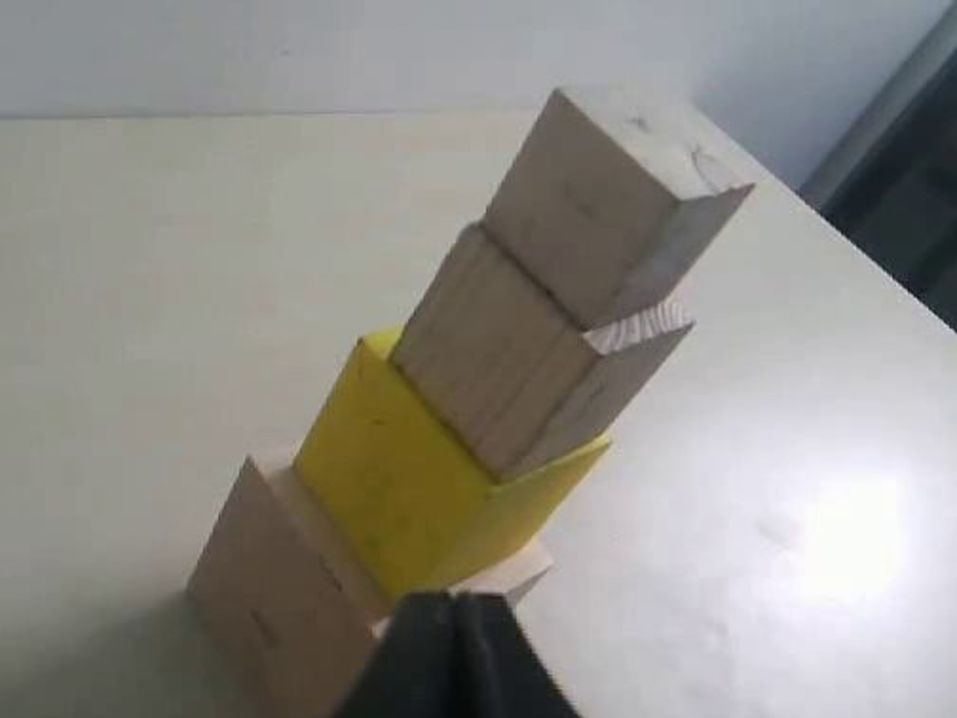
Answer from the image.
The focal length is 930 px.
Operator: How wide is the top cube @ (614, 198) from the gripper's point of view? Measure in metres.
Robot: The top cube @ (614, 198): about 0.052 metres.
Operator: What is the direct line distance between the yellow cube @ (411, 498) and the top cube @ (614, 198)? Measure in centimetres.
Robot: Close to 10.2 centimetres.
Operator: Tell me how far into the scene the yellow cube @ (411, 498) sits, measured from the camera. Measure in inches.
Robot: It's 10.3 inches away.
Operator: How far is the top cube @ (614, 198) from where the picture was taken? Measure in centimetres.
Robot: Somewhere near 20.5 centimetres.
